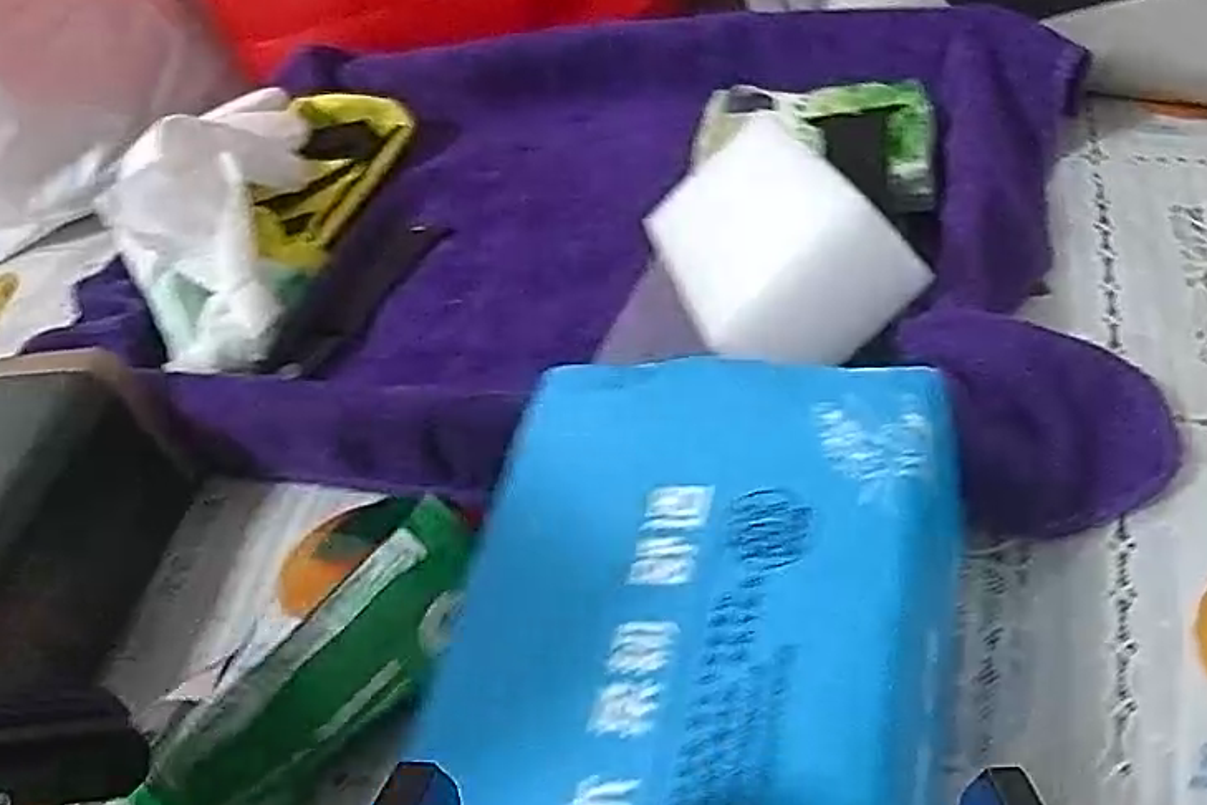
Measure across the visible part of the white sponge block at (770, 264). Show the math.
True span ≈ 5.1 cm
Edge pixels: (697, 331), (856, 188)
Span in the image = sqrt((856 - 697)^2 + (331 - 188)^2) = 214 px
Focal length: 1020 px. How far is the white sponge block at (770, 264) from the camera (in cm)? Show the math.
Depth = focal length * true span / span in the image = 1020 * 5.1 / 214 = 24.3 cm
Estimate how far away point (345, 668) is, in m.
0.227
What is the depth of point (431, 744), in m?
0.171
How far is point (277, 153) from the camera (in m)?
0.343
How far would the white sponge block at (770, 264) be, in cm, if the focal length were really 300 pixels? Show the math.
Depth = focal length * true span / span in the image = 300 * 5.1 / 214 = 7.1 cm
